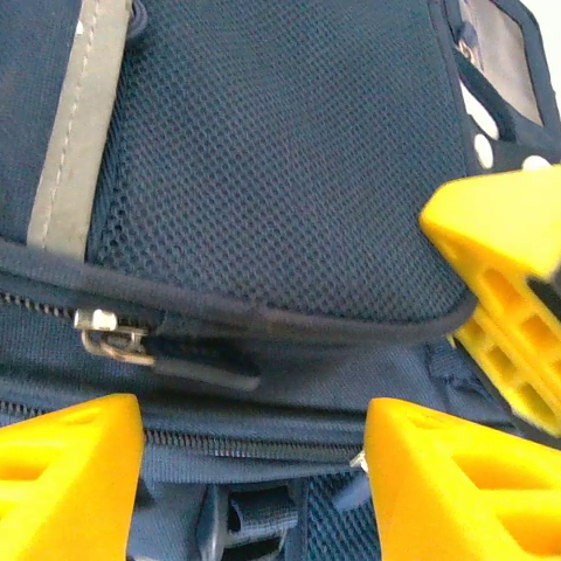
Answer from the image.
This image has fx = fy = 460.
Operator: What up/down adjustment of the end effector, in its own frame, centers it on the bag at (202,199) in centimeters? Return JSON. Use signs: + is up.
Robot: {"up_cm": 4.0}
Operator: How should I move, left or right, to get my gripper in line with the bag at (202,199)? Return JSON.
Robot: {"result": "left"}
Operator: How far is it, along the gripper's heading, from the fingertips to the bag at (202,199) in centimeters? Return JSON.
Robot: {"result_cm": 2.2}
